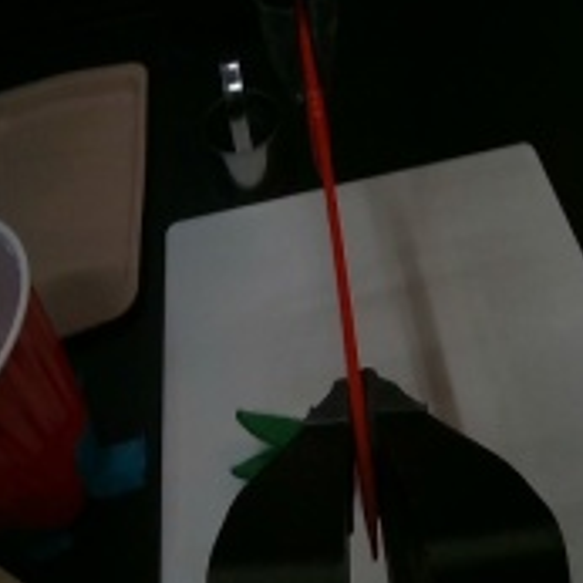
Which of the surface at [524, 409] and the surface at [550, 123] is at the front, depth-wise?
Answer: The surface at [524, 409]
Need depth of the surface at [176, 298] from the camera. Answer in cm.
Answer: 36.6 centimetres
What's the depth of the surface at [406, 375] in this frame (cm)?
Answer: 31.3 centimetres
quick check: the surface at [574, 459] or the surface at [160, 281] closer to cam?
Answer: The surface at [574, 459]
